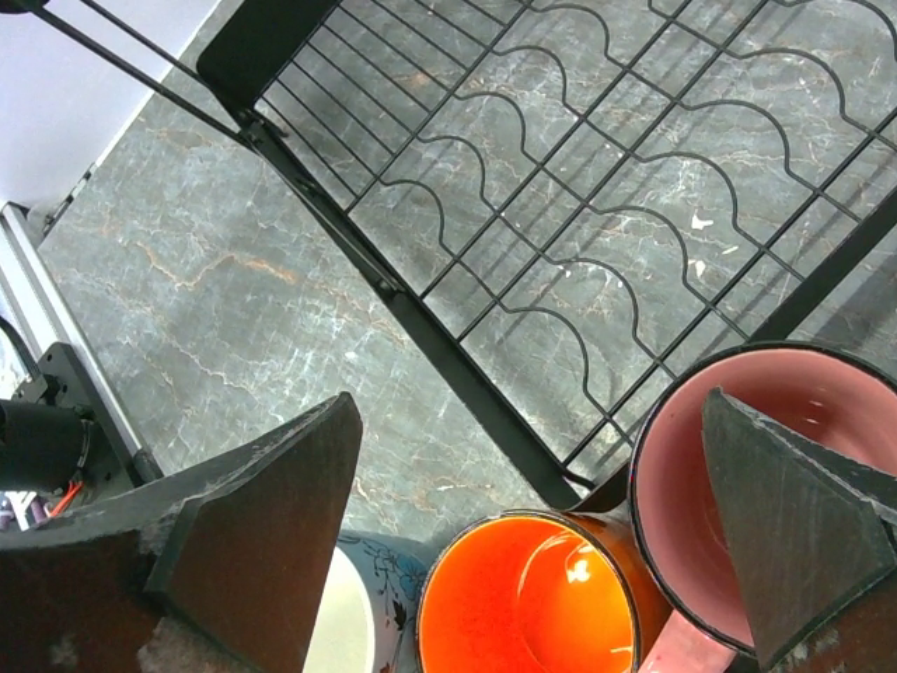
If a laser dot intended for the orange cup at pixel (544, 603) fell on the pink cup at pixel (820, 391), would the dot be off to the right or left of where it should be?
right
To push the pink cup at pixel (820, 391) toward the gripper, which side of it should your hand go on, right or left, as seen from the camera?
right
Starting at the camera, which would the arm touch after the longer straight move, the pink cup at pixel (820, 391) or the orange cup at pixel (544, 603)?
the orange cup
